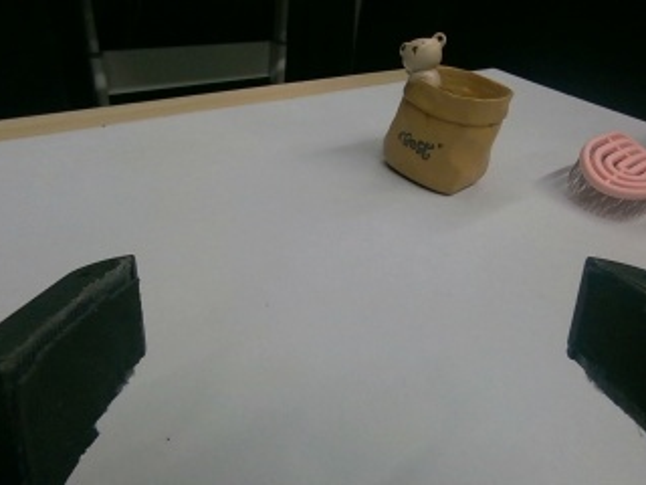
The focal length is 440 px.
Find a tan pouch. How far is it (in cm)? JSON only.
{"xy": [441, 136], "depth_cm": 31.9}
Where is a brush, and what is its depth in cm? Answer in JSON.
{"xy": [624, 176], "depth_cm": 34.3}
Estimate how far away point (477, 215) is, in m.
0.330
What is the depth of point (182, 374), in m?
0.192
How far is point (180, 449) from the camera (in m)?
0.166
